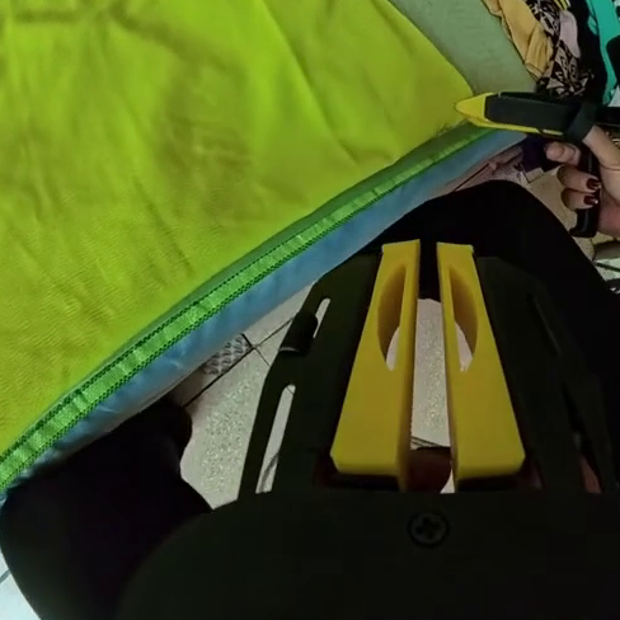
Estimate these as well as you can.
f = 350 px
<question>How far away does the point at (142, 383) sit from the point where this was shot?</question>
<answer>I'd estimate 8in.</answer>
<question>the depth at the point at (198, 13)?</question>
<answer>It's 8in away.</answer>
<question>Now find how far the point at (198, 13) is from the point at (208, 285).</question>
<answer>Roughly 8in.</answer>
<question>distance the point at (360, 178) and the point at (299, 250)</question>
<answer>Roughly 3in.</answer>
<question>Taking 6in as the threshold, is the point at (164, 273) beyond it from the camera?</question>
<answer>Yes</answer>
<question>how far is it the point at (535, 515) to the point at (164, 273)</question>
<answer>It's about 8in.</answer>
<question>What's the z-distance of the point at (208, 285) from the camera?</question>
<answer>I'd estimate 9in.</answer>
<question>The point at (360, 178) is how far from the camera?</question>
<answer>10in.</answer>
